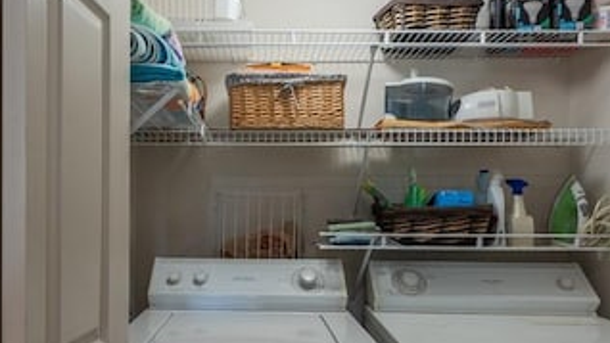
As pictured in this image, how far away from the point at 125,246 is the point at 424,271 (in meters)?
1.31

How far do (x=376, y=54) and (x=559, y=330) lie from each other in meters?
1.25

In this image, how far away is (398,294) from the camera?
1992 mm

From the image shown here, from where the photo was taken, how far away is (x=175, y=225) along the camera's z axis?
2182mm

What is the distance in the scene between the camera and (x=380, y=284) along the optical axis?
2.02 m

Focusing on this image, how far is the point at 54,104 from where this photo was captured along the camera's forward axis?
0.83m

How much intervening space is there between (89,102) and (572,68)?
2.12m

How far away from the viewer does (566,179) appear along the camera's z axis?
2.31 metres

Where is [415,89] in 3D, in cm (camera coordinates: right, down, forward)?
(41, -31, 207)

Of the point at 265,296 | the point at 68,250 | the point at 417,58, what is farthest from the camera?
the point at 417,58

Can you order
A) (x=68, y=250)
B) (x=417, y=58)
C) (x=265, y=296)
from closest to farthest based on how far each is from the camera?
(x=68, y=250), (x=265, y=296), (x=417, y=58)

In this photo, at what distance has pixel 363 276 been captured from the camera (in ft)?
7.12

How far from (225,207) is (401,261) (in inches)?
30.9

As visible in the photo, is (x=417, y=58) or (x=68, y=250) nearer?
(x=68, y=250)

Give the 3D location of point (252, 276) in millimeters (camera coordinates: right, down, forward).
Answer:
(-218, 423, 1972)

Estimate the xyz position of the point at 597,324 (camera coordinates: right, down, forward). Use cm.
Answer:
(101, 54, 186)

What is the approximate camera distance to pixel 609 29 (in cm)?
204

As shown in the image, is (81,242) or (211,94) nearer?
(81,242)

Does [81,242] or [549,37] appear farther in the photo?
[549,37]

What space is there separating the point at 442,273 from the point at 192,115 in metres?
1.16

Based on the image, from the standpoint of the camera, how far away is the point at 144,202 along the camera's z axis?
217cm

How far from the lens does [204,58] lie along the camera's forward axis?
7.20ft

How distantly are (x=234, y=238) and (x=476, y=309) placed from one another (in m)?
1.01
